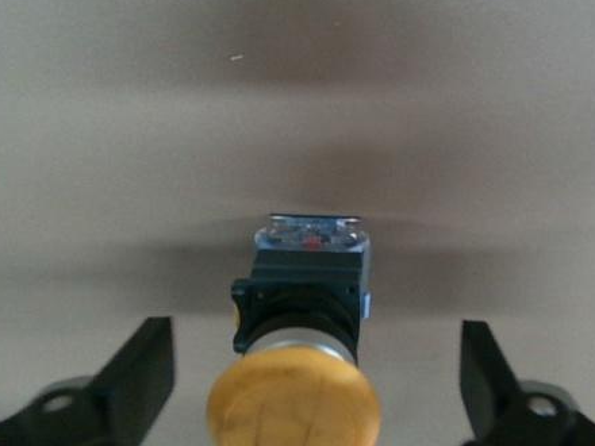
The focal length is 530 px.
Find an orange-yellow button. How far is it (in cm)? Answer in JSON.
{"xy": [294, 410], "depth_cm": 11.0}
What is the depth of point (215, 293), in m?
0.191
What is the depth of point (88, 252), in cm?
18.5
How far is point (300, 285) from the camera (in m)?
0.148
